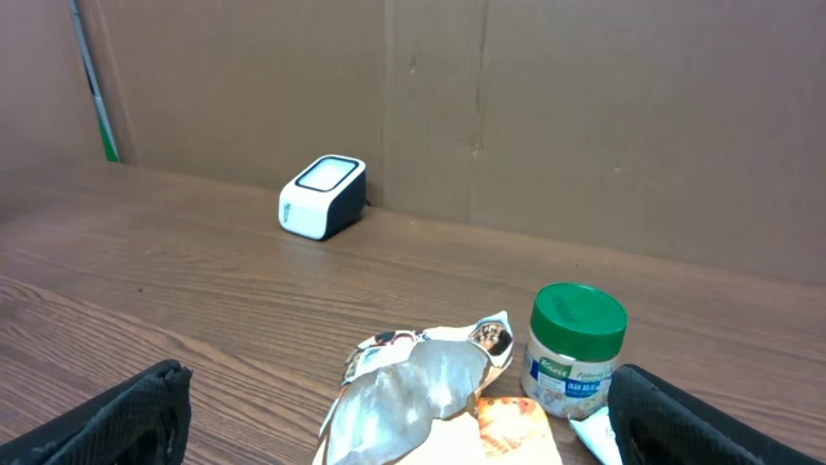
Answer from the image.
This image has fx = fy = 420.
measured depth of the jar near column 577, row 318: 11.7 inches.
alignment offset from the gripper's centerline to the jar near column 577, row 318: Right 4.7 inches, then down 4.3 inches.
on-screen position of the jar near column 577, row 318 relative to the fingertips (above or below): Above.
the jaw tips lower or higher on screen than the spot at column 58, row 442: Higher.
